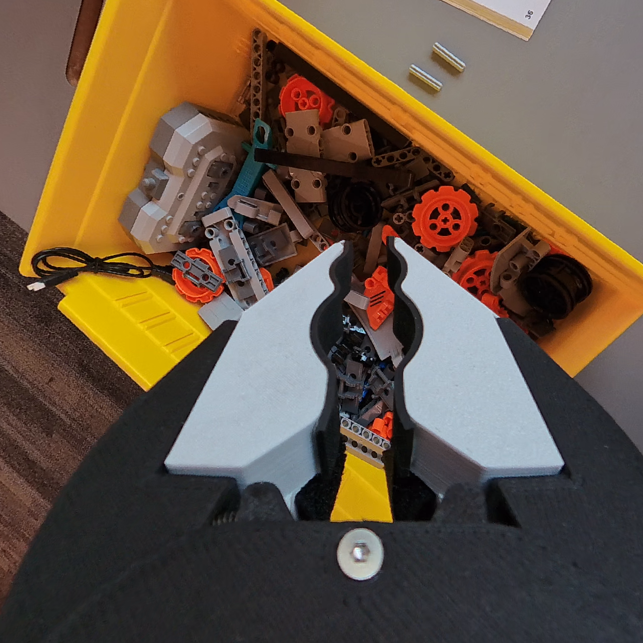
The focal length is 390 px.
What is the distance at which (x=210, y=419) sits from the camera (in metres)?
0.078

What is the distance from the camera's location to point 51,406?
5.798 feet

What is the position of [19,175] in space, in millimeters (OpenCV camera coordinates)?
(-279, -142, 400)

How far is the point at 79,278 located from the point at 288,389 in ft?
0.841

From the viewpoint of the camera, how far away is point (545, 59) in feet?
0.638

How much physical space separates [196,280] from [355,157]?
5.63 inches

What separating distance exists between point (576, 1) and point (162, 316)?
1.047ft

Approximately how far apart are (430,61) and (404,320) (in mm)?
206

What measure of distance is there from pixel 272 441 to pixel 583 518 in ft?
0.162

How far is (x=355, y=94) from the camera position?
0.650 ft

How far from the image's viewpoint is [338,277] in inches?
4.60

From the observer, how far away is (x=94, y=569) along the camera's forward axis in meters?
0.061

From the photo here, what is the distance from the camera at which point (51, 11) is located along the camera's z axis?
0.329 meters

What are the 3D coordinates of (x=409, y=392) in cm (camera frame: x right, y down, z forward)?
(1.8, 1.3, 7.7)

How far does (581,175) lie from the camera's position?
0.205 meters

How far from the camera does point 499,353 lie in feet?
0.270

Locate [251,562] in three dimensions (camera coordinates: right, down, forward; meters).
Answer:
(-0.008, 0.030, 0.055)
